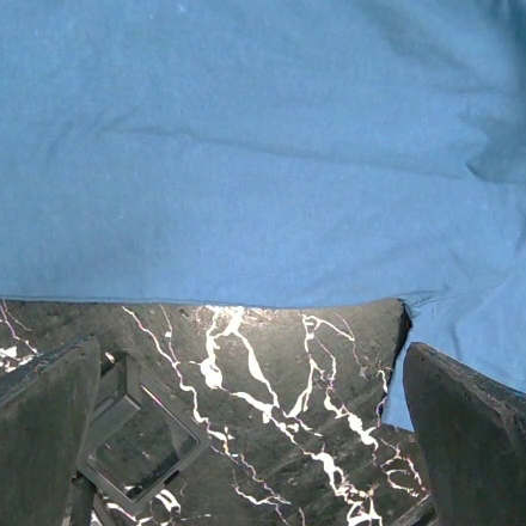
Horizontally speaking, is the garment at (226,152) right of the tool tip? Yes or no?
no

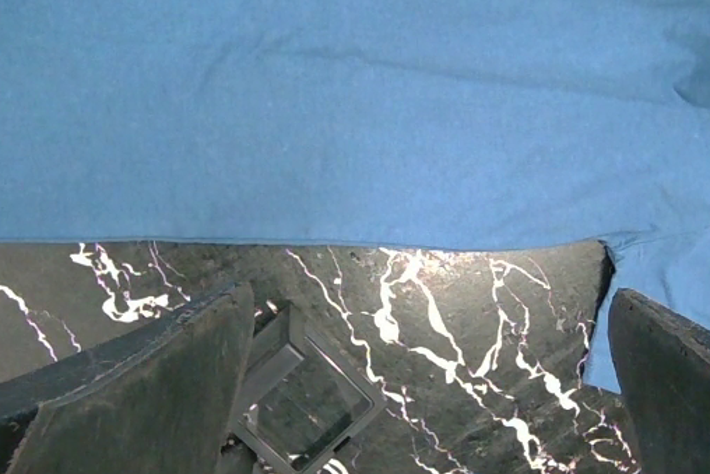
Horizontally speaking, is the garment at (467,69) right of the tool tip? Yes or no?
yes

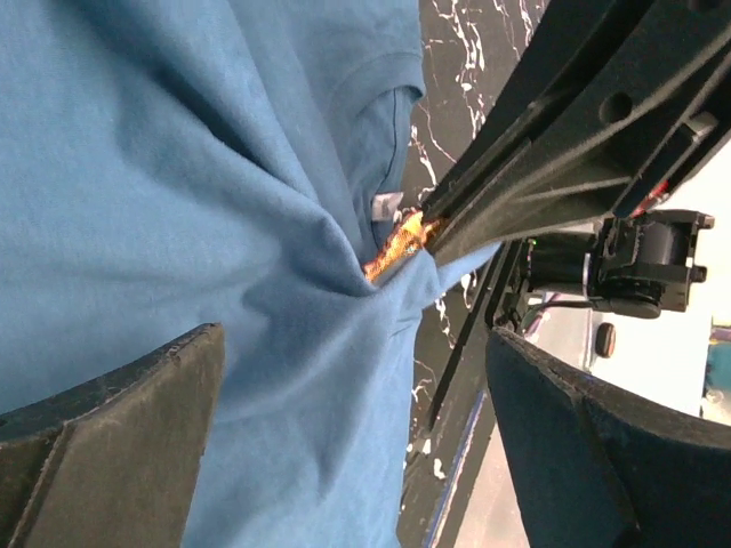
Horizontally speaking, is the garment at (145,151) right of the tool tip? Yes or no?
no

